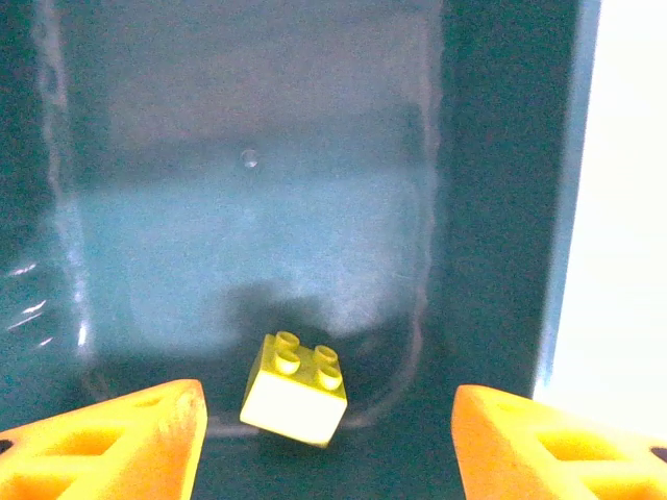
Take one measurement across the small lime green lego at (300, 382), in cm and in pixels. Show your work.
Physical size: about 3.6 cm
Edge pixels: (281, 434), (314, 348)
Apparent size = sqrt((314 - 281)^2 + (434 - 348)^2) = 92 px
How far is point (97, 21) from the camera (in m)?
0.137
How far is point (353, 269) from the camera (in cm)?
16.2
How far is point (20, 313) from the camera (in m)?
0.135
